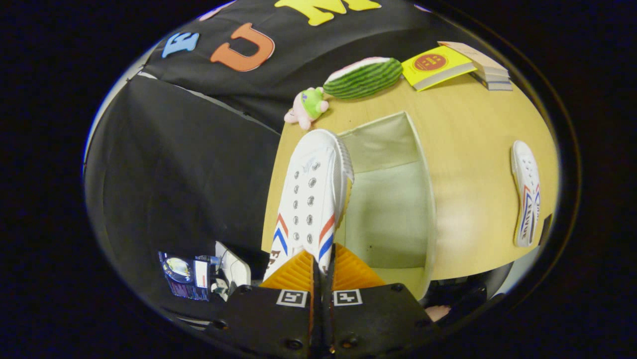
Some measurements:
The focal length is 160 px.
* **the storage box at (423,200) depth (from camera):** 0.296m.
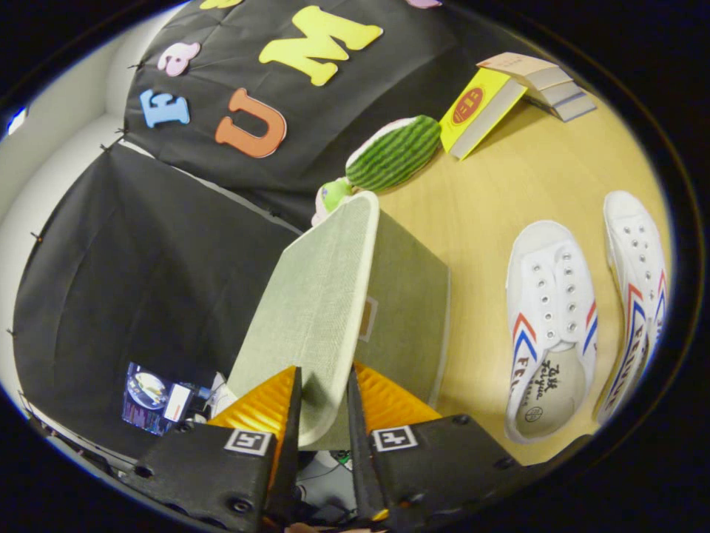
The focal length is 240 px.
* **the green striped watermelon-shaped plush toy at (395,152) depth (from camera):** 0.486m.
